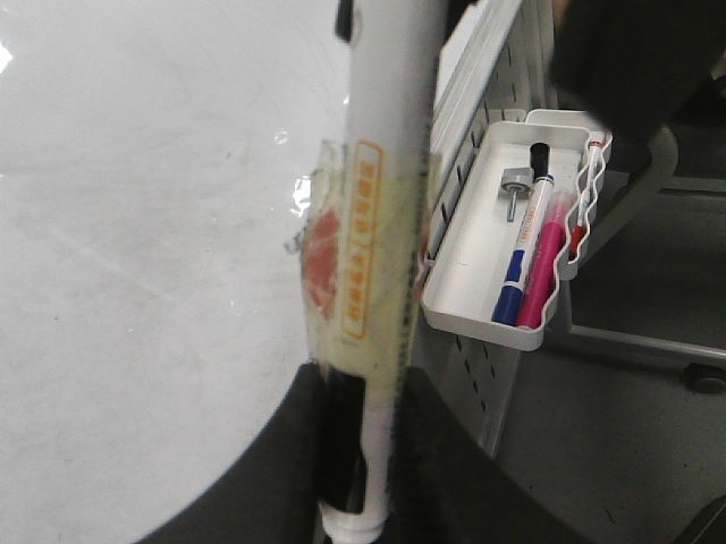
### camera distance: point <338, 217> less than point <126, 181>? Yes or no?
yes

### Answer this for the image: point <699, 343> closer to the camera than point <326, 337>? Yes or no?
no

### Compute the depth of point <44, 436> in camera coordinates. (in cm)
16.8

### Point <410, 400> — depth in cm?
9.7

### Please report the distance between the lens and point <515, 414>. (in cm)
103.2

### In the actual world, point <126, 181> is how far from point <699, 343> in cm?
106.5

